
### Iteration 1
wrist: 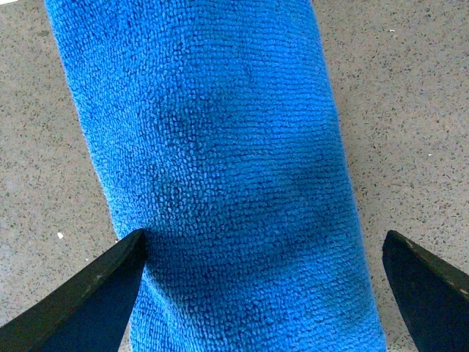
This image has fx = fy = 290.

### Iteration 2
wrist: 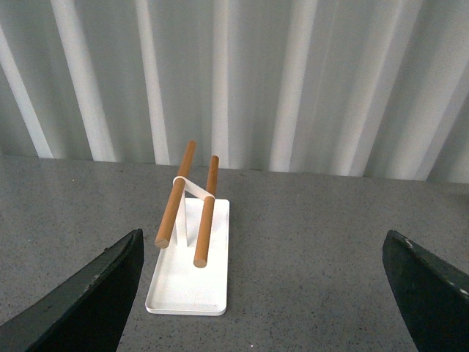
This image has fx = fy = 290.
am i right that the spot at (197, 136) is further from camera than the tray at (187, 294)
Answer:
yes
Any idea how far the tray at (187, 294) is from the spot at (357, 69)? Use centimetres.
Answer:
53.4 centimeters
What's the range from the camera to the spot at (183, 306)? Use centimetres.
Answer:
39.0 centimeters
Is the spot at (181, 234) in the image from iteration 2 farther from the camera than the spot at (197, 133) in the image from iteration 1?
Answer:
yes
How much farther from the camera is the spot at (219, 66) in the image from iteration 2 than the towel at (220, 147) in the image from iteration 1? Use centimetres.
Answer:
48.5 centimeters
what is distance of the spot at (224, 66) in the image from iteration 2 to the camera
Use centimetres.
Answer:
57.0 centimeters
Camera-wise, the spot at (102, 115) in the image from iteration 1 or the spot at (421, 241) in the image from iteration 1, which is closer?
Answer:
the spot at (102, 115) in the image from iteration 1
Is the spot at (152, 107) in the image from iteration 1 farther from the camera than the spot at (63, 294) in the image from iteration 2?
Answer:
yes
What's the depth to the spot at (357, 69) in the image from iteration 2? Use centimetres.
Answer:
59.3 centimeters
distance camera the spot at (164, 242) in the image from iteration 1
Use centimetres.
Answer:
9.4 centimeters
